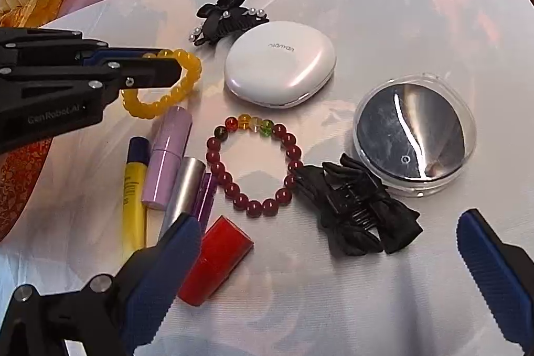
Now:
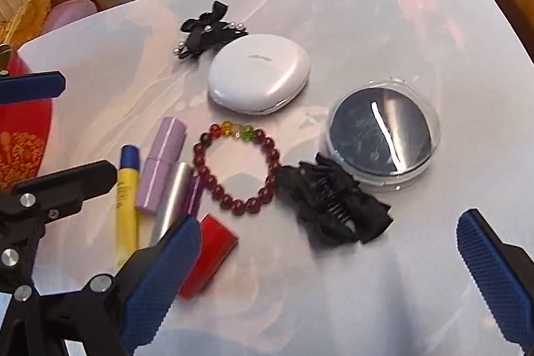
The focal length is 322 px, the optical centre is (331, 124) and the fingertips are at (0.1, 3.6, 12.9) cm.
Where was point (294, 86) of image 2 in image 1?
[318, 78]
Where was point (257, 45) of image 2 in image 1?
[278, 33]
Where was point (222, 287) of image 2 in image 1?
[234, 294]
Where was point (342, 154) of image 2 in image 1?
[369, 155]
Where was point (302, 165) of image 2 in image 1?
[325, 166]
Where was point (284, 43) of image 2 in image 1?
[307, 32]
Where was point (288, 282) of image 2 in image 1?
[305, 292]
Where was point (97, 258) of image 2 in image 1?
[102, 256]
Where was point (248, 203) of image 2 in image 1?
[265, 204]
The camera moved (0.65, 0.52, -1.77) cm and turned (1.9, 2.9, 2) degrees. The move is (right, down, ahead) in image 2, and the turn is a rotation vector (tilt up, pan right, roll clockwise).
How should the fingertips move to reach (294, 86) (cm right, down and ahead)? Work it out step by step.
Same point in image 1: (318, 78)
Lens distortion: small
Corrected for the turn = (318, 78) rotated by (-1.9, -2.9, -2) degrees = (300, 89)
Parallax in x = 300 - 294 = 6 px, too small to triangulate
Depth ≈ 23.5 cm
Right of the camera = (x - centre x) × depth / focal length = (294 - 331) × 23.5 / 322 = -2.7 cm
Down from the camera = (y - centre y) × depth / focal length = (86 - 124) × 23.5 / 322 = -2.8 cm
From the fingertips = (right, down, depth) - fingertips = (-2.7, -2.8, 23.5) - (0.1, 3.6, 12.9) = (-2.8, -6.4, 10.6) cm
Would the fingertips close on that exact spot? no
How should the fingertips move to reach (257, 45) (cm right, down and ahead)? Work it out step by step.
Same point in image 1: (278, 33)
Lens distortion: small
Corrected for the turn = (278, 33) rotated by (-1.9, -2.9, -2) degrees = (259, 46)
Parallax in x = 259 - 257 = 2 px, too small to triangulate
Depth ≈ 25.0 cm
Right of the camera ≈ -6.0 cm
Down from the camera ≈ -6.4 cm
From the fingertips = (right, down, depth) - fingertips = (-6.0, -6.4, 25.0) - (0.1, 3.6, 12.9) = (-6.1, -10.0, 12.1) cm
Would the fingertips close on that exact spot? no
